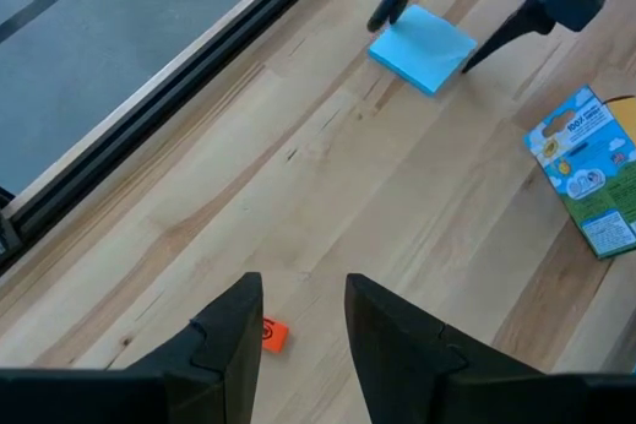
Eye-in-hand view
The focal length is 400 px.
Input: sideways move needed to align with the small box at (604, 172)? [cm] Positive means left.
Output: -23.5
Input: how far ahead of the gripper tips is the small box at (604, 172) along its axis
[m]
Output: 0.193
